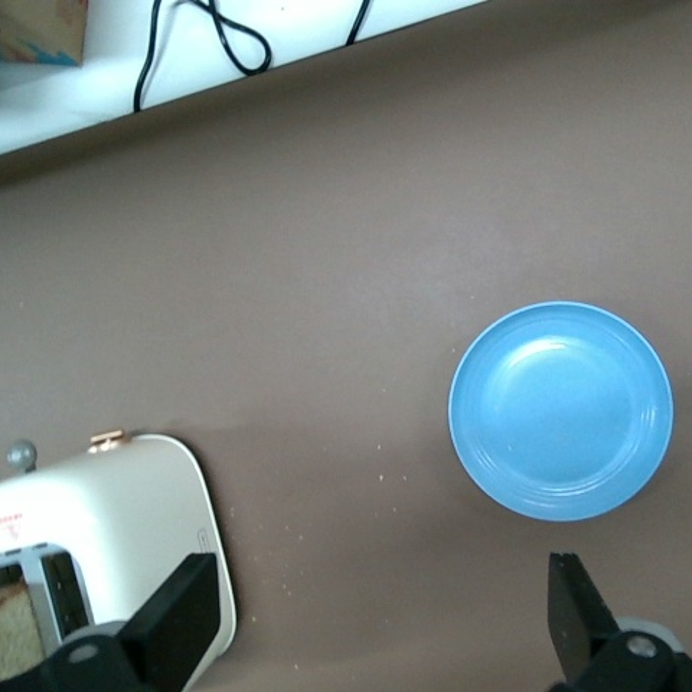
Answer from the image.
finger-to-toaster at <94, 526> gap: 35.0 cm
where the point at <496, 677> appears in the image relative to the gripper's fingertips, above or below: below
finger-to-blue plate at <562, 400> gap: 38.1 cm
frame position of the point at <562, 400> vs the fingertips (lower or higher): higher
